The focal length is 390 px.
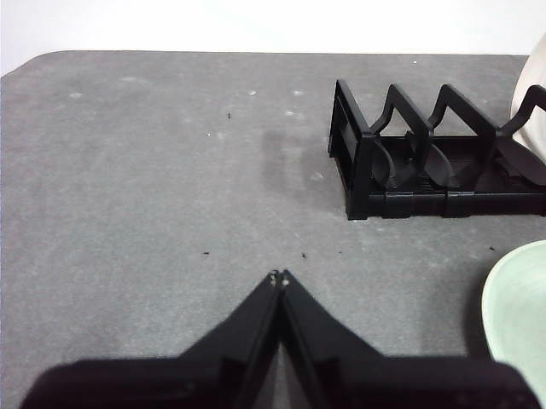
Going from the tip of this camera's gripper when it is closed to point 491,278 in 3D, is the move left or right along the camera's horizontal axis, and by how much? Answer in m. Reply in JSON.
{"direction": "right", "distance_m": 0.131}

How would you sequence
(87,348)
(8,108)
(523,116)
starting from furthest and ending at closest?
(8,108)
(523,116)
(87,348)

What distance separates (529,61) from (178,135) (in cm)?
37.9

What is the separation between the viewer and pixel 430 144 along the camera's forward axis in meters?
0.298

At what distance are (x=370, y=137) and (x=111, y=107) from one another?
35.3cm

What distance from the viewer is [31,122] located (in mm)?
452

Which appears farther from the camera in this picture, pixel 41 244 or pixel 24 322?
pixel 41 244

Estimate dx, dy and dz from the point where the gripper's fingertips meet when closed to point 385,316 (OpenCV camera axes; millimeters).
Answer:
(67, 44, 114)

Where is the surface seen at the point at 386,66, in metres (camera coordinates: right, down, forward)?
(0.180, -0.234, 0.653)

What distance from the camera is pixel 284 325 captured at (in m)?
0.108

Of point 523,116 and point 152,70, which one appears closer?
point 523,116

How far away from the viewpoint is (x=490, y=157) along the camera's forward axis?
304mm

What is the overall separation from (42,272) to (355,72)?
1.720ft

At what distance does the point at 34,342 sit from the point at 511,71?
739 millimetres

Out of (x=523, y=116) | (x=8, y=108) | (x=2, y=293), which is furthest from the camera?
(x=8, y=108)

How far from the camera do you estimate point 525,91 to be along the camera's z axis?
40.1cm

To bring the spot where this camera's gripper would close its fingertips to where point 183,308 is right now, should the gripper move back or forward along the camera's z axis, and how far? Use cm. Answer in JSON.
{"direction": "forward", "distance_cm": 11.5}

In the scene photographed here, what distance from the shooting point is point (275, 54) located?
691 millimetres

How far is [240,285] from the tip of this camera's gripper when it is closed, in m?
0.138

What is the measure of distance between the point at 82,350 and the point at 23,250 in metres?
0.109

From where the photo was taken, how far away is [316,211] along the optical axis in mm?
332

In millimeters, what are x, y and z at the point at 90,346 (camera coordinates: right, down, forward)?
(-109, 82, 225)

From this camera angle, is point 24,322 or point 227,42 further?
point 227,42

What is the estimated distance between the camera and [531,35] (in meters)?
0.704

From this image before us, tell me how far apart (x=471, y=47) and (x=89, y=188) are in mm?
694

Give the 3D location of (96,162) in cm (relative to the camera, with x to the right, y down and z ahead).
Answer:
(-18.0, -4.2, 38.4)

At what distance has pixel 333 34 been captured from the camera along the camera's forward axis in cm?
68.8
